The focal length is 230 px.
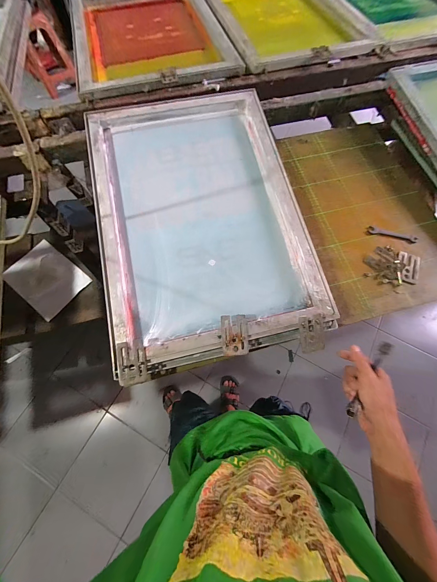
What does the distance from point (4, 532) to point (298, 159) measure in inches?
89.99

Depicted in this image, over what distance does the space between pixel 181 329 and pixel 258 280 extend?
0.21m

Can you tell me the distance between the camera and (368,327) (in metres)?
1.58

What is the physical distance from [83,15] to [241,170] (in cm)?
120.6

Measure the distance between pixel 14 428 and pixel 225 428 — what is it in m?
1.56

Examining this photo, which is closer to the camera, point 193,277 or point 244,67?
point 193,277

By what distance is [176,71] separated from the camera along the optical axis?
0.78 metres

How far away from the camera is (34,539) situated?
45.33 inches

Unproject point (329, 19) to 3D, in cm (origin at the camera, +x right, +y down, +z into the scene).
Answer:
(48.7, -119.4, 101.0)

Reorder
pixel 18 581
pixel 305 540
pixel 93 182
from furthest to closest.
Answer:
pixel 18 581 → pixel 93 182 → pixel 305 540

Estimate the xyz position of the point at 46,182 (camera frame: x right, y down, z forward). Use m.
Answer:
(-0.598, -0.377, 0.799)

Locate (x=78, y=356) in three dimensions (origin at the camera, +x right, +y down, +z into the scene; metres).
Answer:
(-0.924, 0.435, 1.515)

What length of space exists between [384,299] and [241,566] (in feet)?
1.90

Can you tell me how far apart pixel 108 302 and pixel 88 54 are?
1.02 meters

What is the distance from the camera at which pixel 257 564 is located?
20.7 cm

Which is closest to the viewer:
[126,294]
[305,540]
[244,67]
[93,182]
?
[305,540]

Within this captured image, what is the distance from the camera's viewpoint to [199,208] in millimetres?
583

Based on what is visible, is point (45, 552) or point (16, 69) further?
point (45, 552)

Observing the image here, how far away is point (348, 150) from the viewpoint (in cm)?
74.3

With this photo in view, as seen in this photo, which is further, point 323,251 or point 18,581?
point 18,581

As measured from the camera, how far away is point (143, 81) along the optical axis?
0.78m

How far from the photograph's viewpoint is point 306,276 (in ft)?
1.75

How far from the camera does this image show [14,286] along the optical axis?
130.6cm
